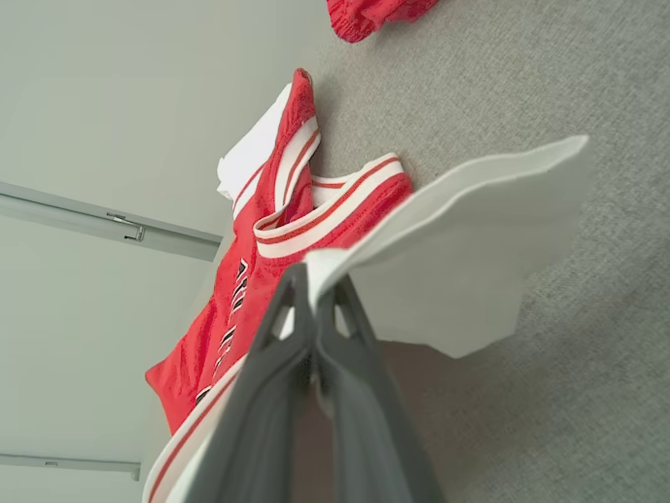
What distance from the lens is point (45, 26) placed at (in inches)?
25.12

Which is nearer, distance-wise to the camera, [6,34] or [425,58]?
[425,58]

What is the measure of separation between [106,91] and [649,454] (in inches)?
31.25

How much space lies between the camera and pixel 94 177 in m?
0.819

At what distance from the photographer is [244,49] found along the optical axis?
28.55 inches

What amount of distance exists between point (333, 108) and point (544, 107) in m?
0.176

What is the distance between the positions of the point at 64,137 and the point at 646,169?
82.9cm

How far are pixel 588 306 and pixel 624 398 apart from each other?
28mm

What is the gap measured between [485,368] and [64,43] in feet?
2.425

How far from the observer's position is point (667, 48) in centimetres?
14.6

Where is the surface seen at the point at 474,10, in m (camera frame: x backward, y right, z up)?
(-0.224, 0.064, 0.112)

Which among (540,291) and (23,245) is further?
(23,245)

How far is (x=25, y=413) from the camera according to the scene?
114.4 centimetres

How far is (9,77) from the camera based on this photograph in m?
0.672

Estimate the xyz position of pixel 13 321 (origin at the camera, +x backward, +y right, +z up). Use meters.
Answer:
(-0.960, -0.678, -0.148)

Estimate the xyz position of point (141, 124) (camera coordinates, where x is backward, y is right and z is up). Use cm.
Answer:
(-77.2, -32.3, 21.3)

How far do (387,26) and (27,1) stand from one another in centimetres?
59.1

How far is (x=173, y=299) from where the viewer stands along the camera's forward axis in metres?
1.042

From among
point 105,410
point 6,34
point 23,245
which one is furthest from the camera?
point 105,410

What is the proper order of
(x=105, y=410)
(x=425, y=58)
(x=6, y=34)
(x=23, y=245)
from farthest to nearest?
(x=105, y=410)
(x=23, y=245)
(x=6, y=34)
(x=425, y=58)

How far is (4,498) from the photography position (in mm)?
1185

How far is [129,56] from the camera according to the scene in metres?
0.694
